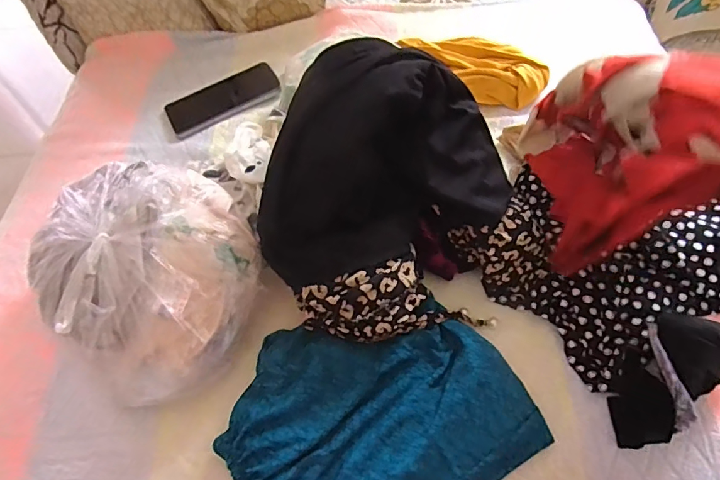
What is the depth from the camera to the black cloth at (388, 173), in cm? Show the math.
Opposite edges: (257, 229), (495, 145)
Actual span across the line of sight ~ 23.7 cm
Span in the image = sqrt((495 - 257)**2 + (229 - 145)**2) = 252 px
Focal length ~ 450 px
Depth = focal length * actual span / span in the image = 450 * 23.7 / 252 = 42.3 cm
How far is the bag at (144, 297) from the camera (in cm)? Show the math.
Opposite edges: (62, 188), (227, 349)
Actual span across the line of sight ~ 22.9 cm
Span in the image = sqrt((227 - 62)**2 + (349 - 188)**2) = 231 px
Depth = focal length * actual span / span in the image = 450 * 22.9 / 231 = 44.6 cm
